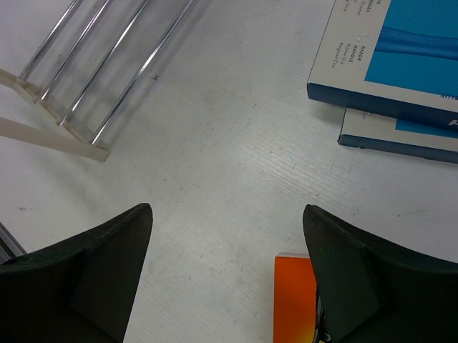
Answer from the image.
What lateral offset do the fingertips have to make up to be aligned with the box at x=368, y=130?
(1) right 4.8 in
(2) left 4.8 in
(1)

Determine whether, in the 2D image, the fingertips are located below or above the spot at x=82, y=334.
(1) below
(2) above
(2)

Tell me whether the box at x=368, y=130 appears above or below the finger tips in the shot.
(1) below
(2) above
(2)

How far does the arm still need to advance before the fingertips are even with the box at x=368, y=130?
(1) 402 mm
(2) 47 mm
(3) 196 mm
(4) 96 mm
(4)

